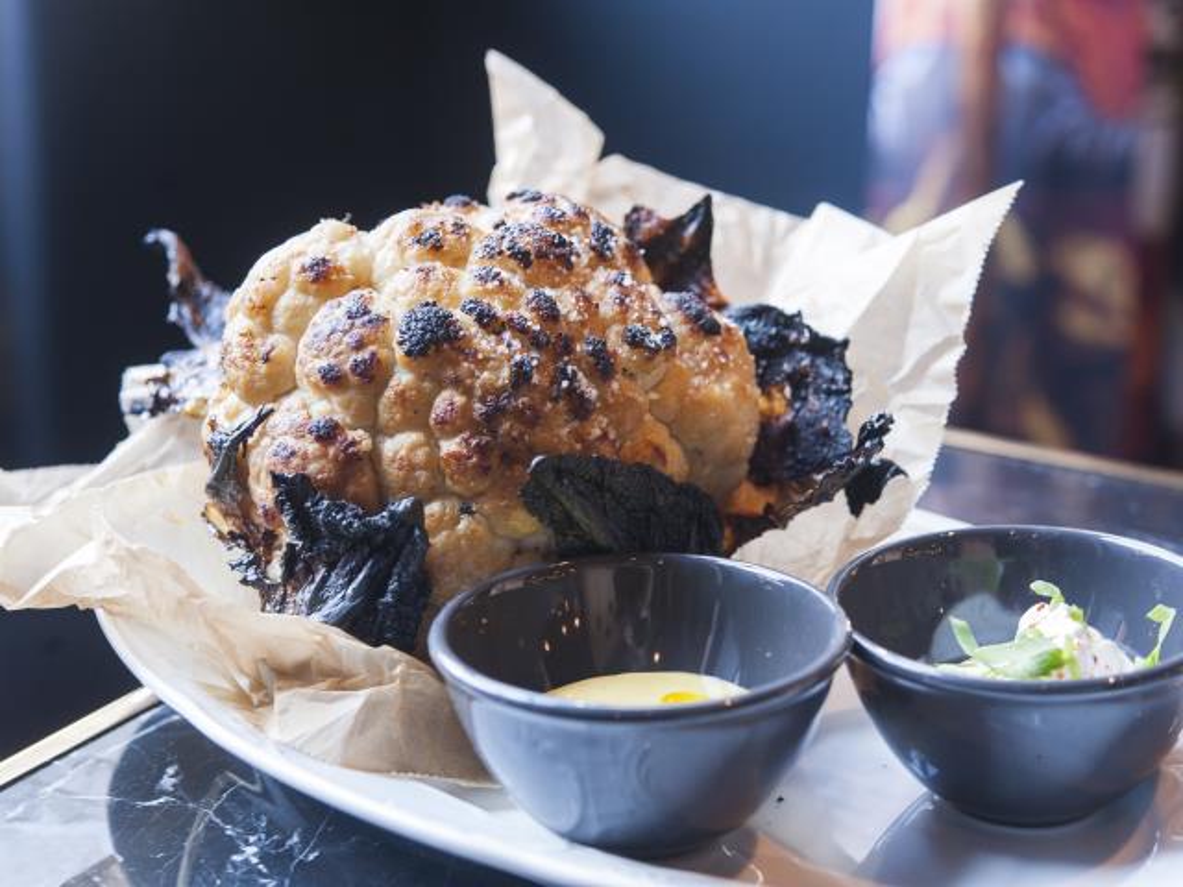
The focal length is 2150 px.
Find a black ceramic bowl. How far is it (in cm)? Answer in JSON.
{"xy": [640, 747], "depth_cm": 48.5}
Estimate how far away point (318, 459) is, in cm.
56.3
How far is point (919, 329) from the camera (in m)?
0.688
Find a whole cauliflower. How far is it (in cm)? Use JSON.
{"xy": [472, 374], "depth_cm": 56.6}
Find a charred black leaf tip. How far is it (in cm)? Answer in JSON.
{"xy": [620, 507], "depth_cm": 56.6}
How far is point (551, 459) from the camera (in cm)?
55.2
